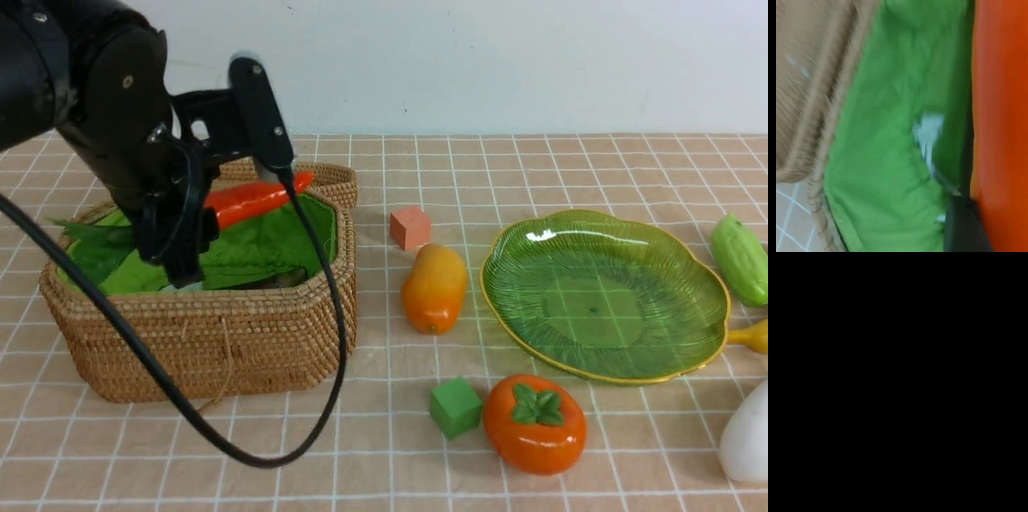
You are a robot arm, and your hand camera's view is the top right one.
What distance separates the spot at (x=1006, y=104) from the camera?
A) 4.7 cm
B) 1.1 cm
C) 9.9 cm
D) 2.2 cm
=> C) 9.9 cm
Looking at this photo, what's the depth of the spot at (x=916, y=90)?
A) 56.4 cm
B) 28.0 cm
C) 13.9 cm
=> B) 28.0 cm
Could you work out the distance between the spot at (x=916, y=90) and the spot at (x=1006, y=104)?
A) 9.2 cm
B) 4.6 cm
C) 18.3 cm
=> C) 18.3 cm
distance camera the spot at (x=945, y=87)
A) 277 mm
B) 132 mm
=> A) 277 mm
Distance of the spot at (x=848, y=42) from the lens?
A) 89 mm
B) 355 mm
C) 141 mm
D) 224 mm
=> D) 224 mm
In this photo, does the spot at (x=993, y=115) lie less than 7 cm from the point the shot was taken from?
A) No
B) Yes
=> A) No
